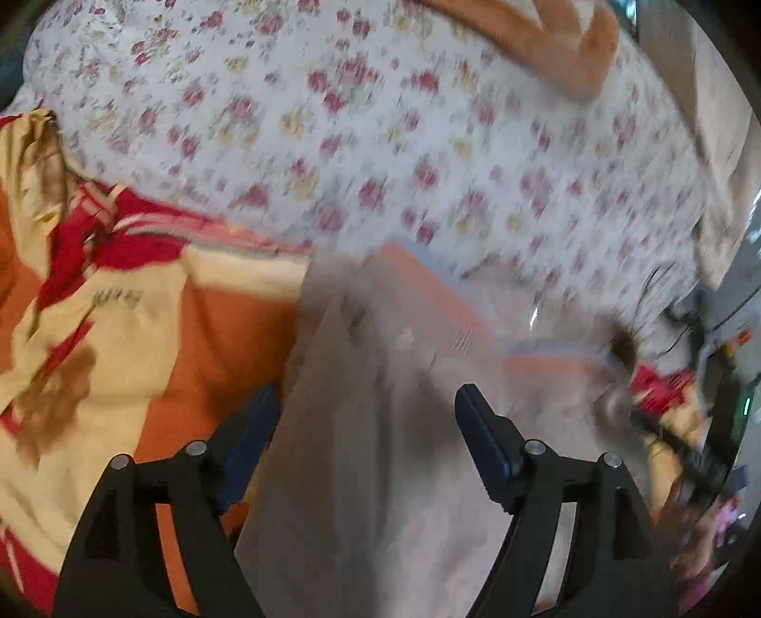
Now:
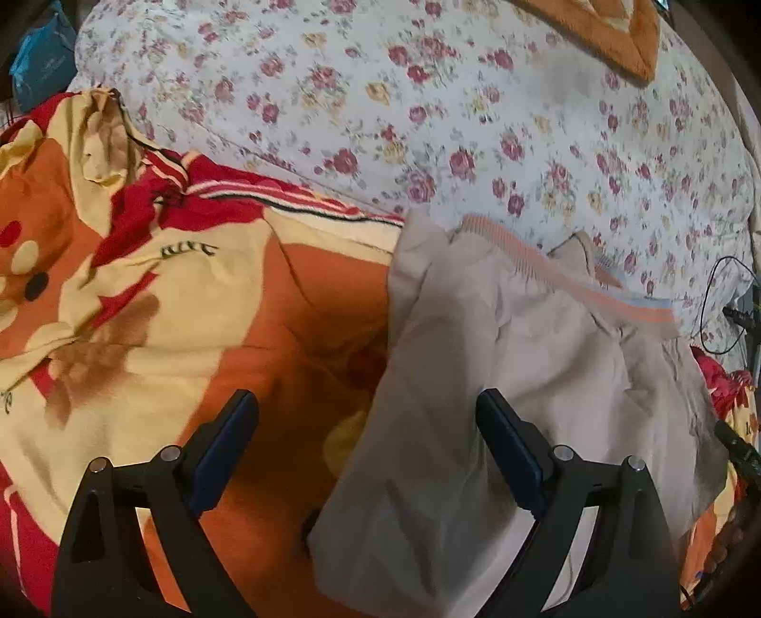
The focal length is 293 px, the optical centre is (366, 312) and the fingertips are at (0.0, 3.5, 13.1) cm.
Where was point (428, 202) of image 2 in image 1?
[336, 235]
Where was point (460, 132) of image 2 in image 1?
[371, 163]
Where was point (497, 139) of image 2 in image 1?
[411, 167]
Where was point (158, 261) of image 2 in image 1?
[92, 308]
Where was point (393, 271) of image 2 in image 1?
[299, 313]
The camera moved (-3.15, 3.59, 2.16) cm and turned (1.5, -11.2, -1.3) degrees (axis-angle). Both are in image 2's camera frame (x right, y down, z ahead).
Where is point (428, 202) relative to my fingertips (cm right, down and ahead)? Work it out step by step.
Same point in image 1: (336, 235)
Lens distortion: too large to triangulate
Depth by eye ~ 26.1 cm
Right of the camera ~ 5.9 cm
Down from the camera ~ -10.5 cm
Offset = (right, down, depth) - fingertips = (5.9, -10.5, 26.1) - (0.0, 3.5, 13.1) = (5.9, -14.0, 13.0) cm
Between the fingers? no
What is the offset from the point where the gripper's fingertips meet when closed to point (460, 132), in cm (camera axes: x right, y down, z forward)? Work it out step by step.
Same point in image 1: (371, 163)
Lens distortion: too large to triangulate
Depth by eye ~ 22.9 cm
Right of the camera ~ 8.8 cm
Down from the camera ~ -16.9 cm
Offset = (right, down, depth) - fingertips = (8.8, -16.9, 22.9) - (0.0, 3.5, 13.1) = (8.8, -20.4, 9.8) cm
Between the fingers? no
